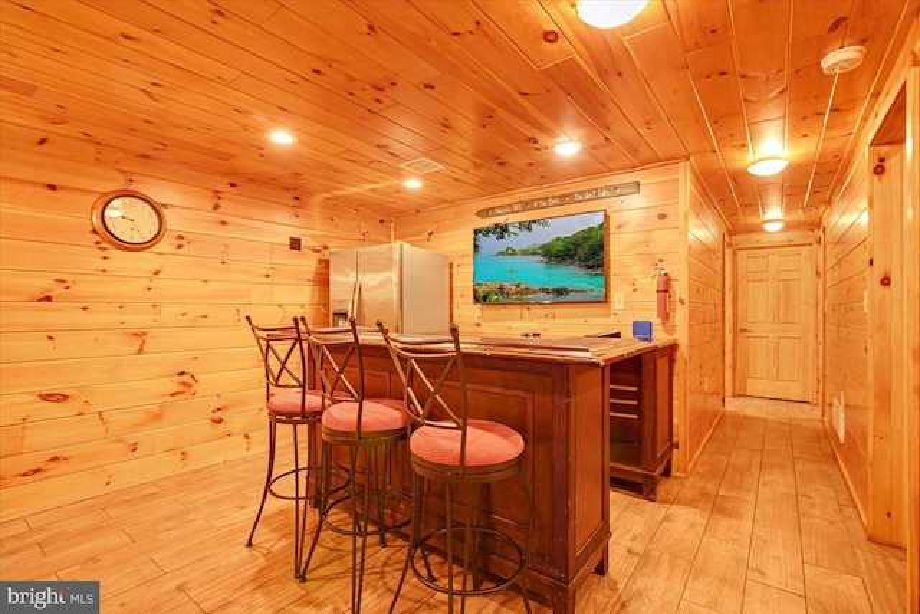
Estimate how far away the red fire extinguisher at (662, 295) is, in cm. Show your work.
Edge pixels: (664, 270), (662, 321)
Physical span ≈ 37.6 cm
Span in pixels = √((664 − 662)² + (321 − 270)²) = 51 px
Focal length ≈ 430 px
Distance from the camera = focal length × physical span / span in pixels = 430 × 37.6 / 51 = 317.0 cm
